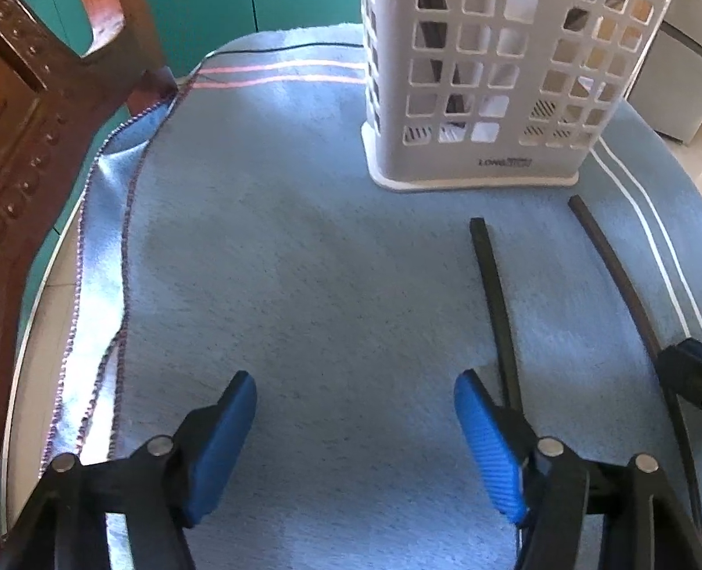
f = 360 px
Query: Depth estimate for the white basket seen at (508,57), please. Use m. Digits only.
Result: 0.113
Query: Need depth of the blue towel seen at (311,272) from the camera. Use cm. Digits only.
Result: 15.3
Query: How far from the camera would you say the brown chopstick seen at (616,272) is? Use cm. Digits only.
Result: 14.8
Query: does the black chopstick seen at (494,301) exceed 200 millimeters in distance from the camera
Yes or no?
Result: no
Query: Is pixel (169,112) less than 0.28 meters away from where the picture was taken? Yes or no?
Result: yes
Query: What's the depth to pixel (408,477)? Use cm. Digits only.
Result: 11.2
